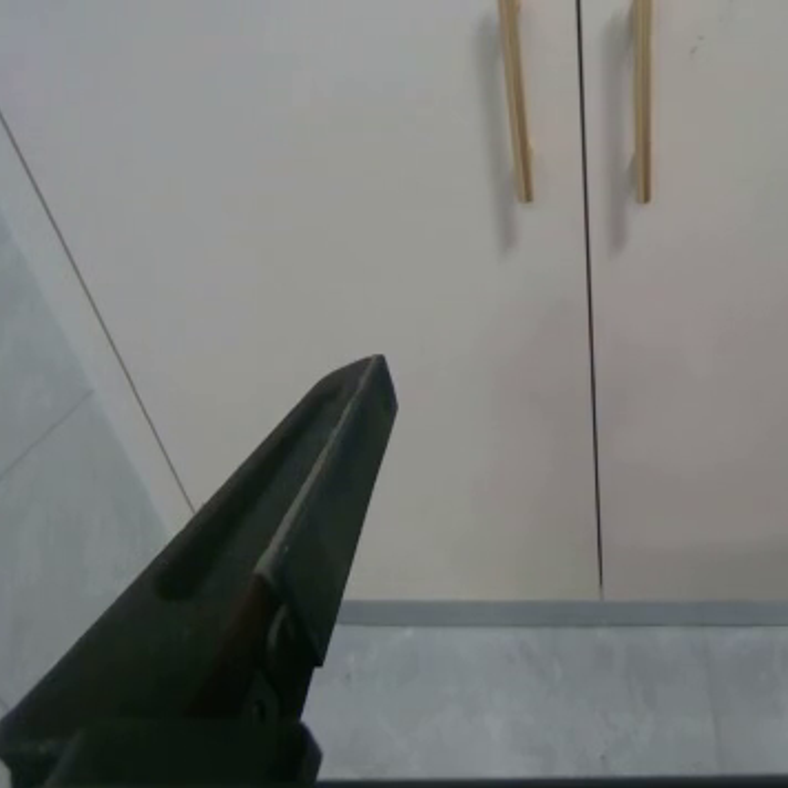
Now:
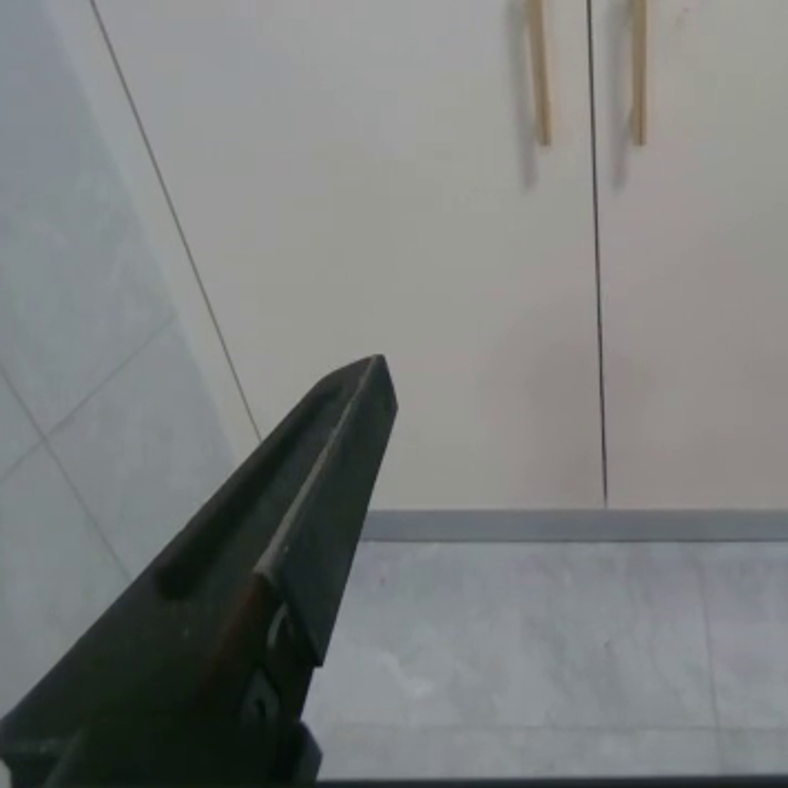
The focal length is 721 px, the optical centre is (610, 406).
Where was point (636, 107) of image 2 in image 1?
[638, 155]
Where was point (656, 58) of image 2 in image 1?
[664, 96]
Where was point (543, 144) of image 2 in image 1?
[525, 201]
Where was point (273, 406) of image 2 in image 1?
[213, 489]
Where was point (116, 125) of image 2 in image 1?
[0, 172]
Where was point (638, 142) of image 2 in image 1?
[641, 200]
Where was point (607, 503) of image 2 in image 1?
[603, 593]
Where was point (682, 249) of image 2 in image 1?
[693, 319]
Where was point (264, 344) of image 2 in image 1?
[199, 422]
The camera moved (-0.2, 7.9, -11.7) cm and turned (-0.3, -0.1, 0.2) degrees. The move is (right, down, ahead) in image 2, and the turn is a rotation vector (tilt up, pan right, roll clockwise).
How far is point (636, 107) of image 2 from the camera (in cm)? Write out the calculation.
Match in image 1: (638, 155)
Lens distortion: small
Without the rotation = (638, 155) rotated by (0.3, 0.1, -0.2) degrees = (638, 151)
Parallax in y = 151 - 107 = 44 px
Pixels from centre = 151 - 406 = -255 px
Depth = (focal length × move down - pixels from centre × move ahead) / parallax = (721 × 7.9 - (-255) × (-11.7)) / 44 = (5695.9 - 2983.5) / 44 = 2712.4 / 44 = 61.6 cm
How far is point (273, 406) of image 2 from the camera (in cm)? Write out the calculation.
Match in image 1: (213, 489)
Lens distortion: small
Without the rotation = (213, 489) rotated by (0.3, 0.1, -0.2) degrees = (215, 486)
Parallax in y = 486 - 406 = 80 px
Pixels from centre = 486 - 406 = 80 px
Depth = (focal length × move down - pixels from centre × move ahead) / parallax = (721 × 7.9 - 80 × (-11.7)) / 80 = (5695.9 - (-936)) / 80 = 6631.9 / 80 = 82.9 cm
